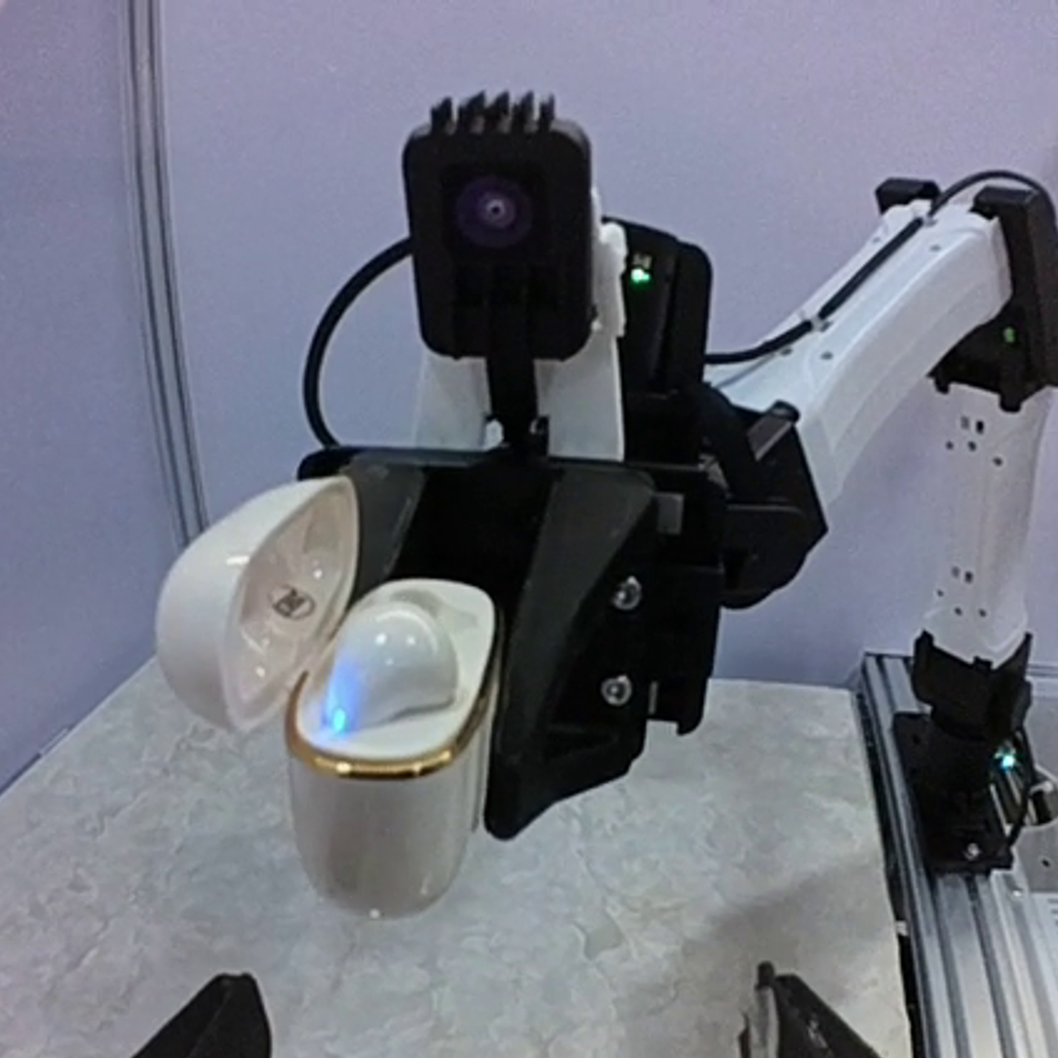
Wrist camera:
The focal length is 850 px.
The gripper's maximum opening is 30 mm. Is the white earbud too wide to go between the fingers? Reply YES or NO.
NO
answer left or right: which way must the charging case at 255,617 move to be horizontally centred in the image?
right
